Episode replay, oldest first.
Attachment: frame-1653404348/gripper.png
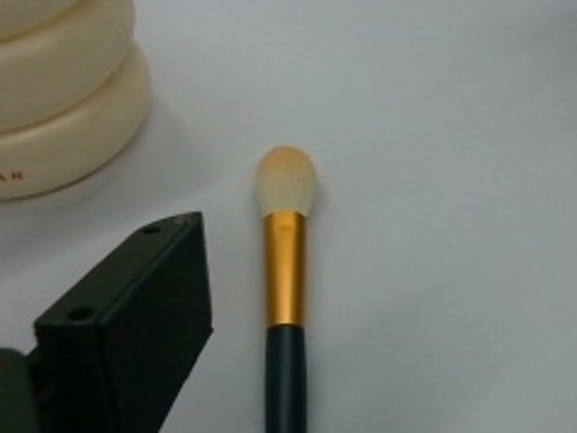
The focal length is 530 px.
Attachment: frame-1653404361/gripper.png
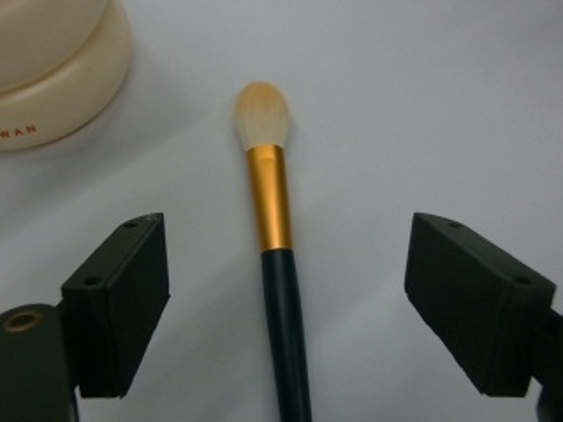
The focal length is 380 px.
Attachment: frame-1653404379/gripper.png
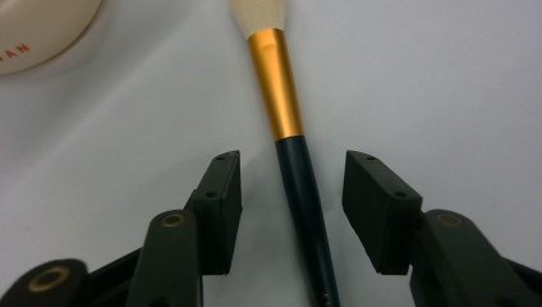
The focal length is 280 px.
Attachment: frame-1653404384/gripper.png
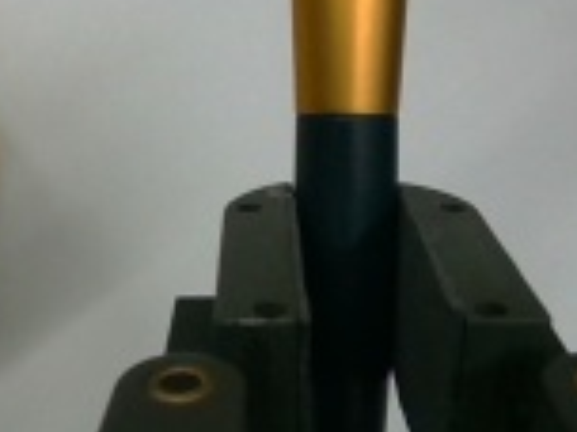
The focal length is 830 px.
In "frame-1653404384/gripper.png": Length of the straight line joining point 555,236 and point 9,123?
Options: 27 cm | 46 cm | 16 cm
16 cm
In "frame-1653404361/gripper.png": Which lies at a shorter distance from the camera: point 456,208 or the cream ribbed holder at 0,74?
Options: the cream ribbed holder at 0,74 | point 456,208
the cream ribbed holder at 0,74
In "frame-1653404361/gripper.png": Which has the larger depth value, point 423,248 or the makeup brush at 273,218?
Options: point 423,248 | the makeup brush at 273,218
the makeup brush at 273,218
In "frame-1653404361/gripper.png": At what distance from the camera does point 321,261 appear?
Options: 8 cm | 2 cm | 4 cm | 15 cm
15 cm
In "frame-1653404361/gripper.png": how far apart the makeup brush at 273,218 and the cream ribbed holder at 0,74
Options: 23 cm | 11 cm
11 cm
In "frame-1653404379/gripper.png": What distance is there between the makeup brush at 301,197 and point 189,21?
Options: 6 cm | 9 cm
9 cm
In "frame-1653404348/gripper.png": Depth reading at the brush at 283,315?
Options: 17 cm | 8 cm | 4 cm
17 cm
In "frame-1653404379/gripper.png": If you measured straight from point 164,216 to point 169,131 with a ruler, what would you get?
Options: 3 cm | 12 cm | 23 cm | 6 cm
6 cm
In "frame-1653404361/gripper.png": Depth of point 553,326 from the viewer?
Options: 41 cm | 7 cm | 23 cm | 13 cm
7 cm
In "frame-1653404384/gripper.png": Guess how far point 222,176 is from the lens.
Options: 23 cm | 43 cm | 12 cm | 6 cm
23 cm
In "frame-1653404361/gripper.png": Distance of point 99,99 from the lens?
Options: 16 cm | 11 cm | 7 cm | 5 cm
16 cm
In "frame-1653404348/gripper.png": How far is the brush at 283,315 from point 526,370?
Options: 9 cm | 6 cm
9 cm
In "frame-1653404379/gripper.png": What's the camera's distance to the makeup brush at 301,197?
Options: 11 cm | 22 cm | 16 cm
11 cm
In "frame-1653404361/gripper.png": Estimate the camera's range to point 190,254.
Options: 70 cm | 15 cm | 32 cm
15 cm
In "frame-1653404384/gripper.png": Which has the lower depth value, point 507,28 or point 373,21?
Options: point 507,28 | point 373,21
point 373,21
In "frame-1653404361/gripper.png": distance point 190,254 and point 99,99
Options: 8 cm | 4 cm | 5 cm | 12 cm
8 cm
